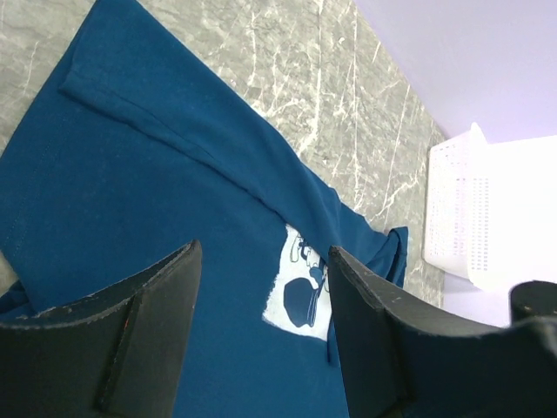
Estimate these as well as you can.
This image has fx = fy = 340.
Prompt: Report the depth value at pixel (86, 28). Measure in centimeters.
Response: 23.9 cm

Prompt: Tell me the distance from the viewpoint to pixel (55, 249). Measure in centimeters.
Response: 21.9 cm

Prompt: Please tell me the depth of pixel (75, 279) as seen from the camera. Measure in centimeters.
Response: 22.7 cm

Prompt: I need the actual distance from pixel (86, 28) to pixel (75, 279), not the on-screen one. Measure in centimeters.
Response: 17.6 cm

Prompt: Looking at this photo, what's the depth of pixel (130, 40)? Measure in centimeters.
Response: 26.0 cm

